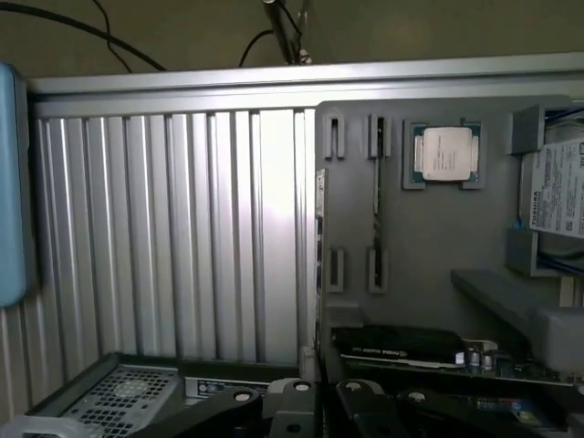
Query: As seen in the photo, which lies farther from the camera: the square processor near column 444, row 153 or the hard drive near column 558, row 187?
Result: The square processor
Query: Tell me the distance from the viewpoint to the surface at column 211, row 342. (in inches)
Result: ~13.5 inches
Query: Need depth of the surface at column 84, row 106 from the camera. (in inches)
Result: ~13.0 inches
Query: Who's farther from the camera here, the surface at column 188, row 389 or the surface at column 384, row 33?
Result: The surface at column 384, row 33
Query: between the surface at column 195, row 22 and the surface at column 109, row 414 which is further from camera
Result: The surface at column 195, row 22
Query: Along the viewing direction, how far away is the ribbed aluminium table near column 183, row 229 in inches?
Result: ~13.2 inches
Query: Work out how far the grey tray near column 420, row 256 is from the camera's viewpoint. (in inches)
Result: ~12.1 inches
